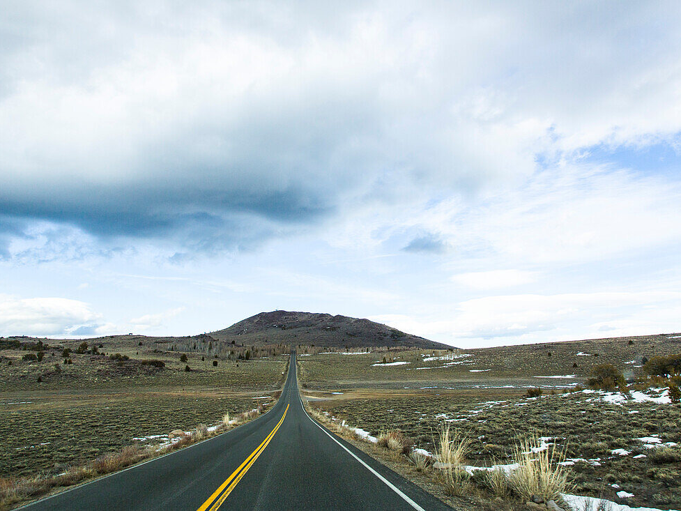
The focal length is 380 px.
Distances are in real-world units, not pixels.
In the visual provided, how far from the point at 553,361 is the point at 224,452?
70759 millimetres

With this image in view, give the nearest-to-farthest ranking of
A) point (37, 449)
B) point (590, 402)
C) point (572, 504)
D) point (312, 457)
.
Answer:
point (572, 504)
point (312, 457)
point (37, 449)
point (590, 402)

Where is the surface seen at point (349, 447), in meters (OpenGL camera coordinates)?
(0.36, -7.81, -15.24)

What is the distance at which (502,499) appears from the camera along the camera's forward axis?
301 inches

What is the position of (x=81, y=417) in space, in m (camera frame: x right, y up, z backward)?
(-19.88, -12.52, -28.58)

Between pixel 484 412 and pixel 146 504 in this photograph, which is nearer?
pixel 146 504

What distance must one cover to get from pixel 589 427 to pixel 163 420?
27.3m

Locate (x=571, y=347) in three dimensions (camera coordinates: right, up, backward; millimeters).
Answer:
(48951, -19665, -80033)

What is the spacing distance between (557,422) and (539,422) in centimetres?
74

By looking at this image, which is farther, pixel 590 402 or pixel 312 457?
pixel 590 402

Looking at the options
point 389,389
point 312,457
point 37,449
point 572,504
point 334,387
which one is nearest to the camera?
point 572,504

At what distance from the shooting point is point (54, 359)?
2713 inches

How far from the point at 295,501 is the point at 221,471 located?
4.06m

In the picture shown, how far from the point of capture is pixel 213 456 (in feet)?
44.4

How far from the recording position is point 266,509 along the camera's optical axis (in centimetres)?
705

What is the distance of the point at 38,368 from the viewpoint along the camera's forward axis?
6137 centimetres

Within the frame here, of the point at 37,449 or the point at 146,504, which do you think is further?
the point at 37,449

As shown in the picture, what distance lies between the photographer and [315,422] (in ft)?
86.7

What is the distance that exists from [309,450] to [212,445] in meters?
5.29

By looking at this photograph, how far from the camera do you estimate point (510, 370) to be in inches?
2713

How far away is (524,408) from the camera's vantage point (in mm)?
23002

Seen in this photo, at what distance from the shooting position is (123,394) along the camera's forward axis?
173 ft

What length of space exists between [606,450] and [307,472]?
29.7 feet
